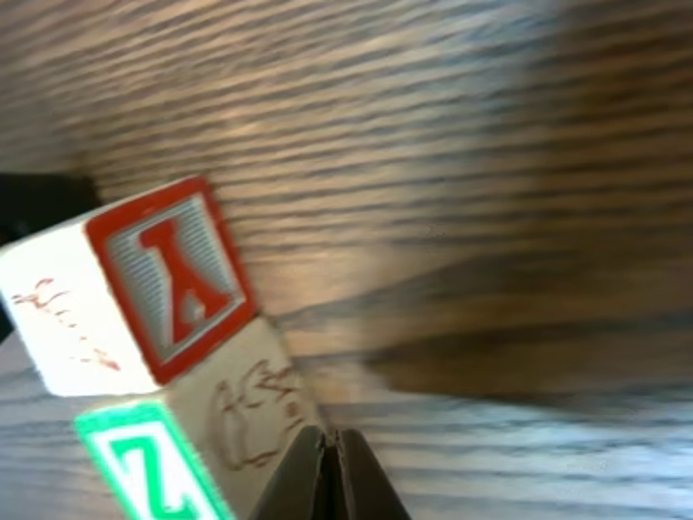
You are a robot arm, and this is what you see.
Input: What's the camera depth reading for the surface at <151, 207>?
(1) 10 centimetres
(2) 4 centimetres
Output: (1) 10 centimetres
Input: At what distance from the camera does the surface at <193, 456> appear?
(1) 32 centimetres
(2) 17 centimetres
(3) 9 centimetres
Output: (3) 9 centimetres
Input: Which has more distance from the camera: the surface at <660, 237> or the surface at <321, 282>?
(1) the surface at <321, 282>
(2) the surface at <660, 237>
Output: (1) the surface at <321, 282>
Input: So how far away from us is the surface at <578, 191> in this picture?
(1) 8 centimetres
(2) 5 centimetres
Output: (1) 8 centimetres
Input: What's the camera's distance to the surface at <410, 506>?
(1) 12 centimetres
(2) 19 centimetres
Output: (1) 12 centimetres
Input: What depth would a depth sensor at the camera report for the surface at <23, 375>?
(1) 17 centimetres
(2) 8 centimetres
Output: (1) 17 centimetres
